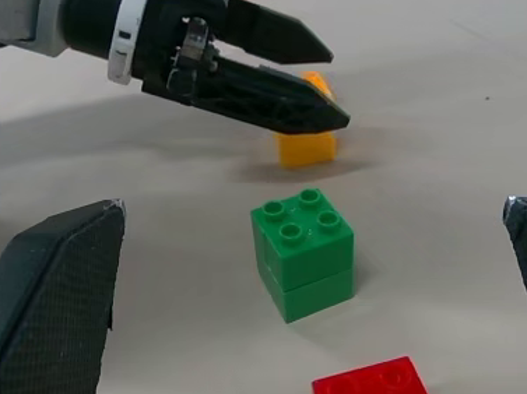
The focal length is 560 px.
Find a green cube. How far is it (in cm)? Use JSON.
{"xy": [302, 238], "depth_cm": 20.1}
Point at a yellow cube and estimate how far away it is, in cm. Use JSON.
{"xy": [299, 150], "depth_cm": 29.1}
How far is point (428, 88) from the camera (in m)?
0.356
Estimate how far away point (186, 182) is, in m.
0.293
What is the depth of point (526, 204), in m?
0.097
